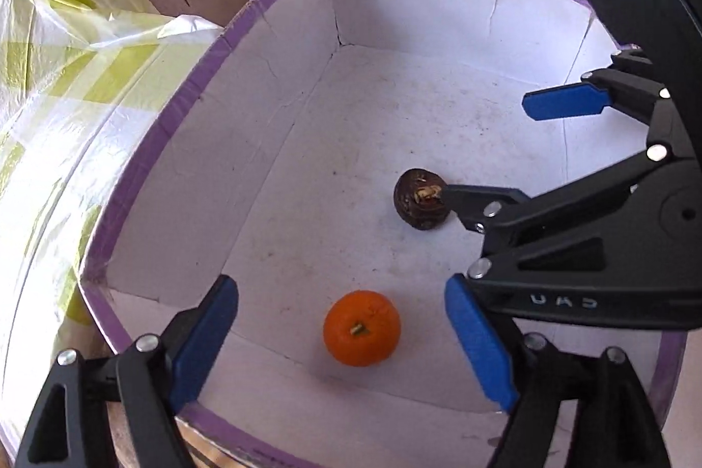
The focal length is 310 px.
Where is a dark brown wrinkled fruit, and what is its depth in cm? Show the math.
Pixel: (418, 189)
Edges: (416, 168), (424, 229)
Apparent span = √((424 − 416)² + (229 − 168)²) = 62 px
Actual span ≈ 4.2 cm
Distance = focal length × actual span ÷ apparent span = 310 × 4.2 ÷ 62 = 21.0 cm
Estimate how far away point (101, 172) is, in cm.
12.5
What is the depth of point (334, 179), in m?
0.24
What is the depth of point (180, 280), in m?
0.16
